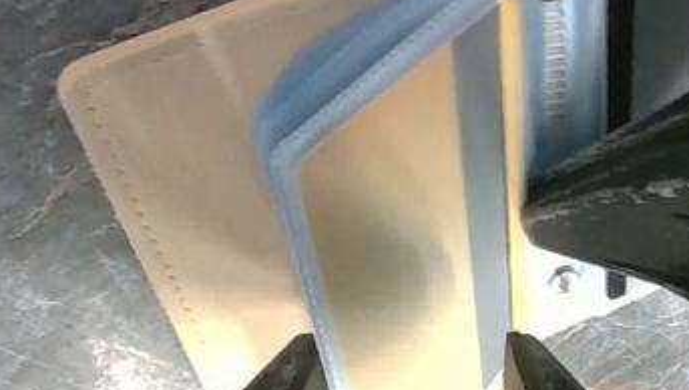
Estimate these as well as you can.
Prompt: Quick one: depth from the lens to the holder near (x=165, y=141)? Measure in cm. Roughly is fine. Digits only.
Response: 14

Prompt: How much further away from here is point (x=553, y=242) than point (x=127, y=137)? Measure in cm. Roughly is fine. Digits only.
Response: 3

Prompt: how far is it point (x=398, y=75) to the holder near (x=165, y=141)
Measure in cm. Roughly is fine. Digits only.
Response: 4

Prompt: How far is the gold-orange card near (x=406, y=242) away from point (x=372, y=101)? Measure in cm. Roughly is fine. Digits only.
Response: 3

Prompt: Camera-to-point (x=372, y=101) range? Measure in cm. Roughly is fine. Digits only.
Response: 14

